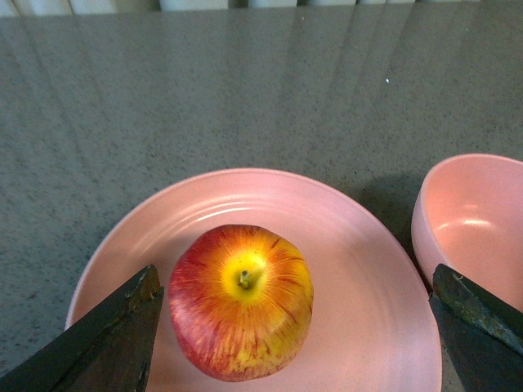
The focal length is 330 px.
Prompt: From the fingertips, how would one move along the gripper's axes to arrive at the plate near [359, 287]? [inches] Leave out the unit. Count right and up and forward as positive.
Response: 2.2, -3.3, 3.0

Prompt: Left or right of the claw is the bowl near [471, 229]?
Response: right

Prompt: Compute the lateral displacement of the apple near [242, 302] from the center of the fingertips. [inches] Leave out the unit. Use signs: + is right.
Response: -0.7

